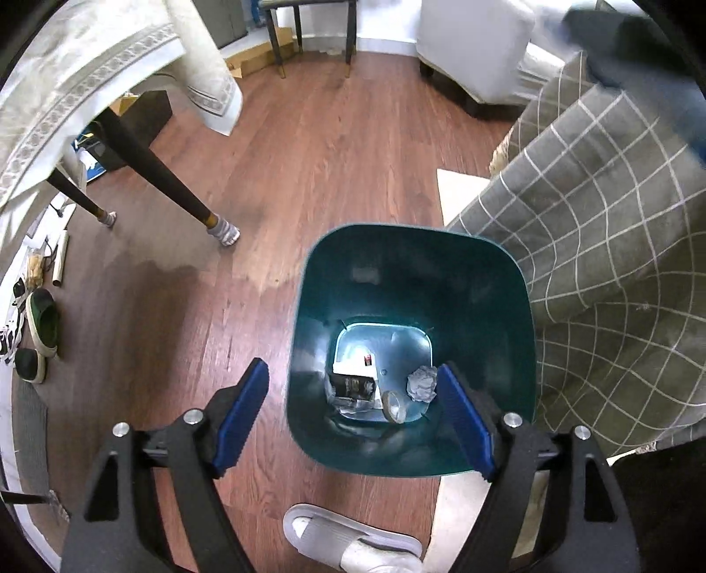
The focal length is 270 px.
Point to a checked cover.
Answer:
[609, 247]

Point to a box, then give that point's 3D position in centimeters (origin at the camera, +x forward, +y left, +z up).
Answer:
(353, 384), at (42.9, -0.4, -15.1)

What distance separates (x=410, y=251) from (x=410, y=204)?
1.260 feet

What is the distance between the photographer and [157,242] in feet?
1.943

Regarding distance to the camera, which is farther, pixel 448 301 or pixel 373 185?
pixel 373 185

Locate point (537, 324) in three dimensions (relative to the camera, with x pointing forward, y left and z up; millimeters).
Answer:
(233, -194, -34)

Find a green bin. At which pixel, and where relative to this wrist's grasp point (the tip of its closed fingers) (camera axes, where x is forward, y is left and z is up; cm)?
(486, 282), offset (16.6, -16.2, 4.6)

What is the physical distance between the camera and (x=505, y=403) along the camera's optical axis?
23.9 cm

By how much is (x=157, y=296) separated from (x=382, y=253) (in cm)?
55.7

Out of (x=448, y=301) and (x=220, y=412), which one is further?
(x=448, y=301)

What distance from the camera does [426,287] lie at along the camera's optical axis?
1.228ft

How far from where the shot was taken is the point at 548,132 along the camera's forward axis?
165 mm

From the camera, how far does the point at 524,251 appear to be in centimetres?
27.0

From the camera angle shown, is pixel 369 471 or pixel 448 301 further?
pixel 448 301

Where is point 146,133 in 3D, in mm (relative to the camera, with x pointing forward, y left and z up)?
(731, 847, 658)

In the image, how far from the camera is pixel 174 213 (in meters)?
0.627

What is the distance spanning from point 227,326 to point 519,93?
1.194 metres

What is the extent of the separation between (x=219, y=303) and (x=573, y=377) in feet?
2.068

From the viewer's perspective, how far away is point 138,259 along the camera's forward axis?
57.4 centimetres

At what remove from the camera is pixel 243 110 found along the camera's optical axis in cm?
82.0
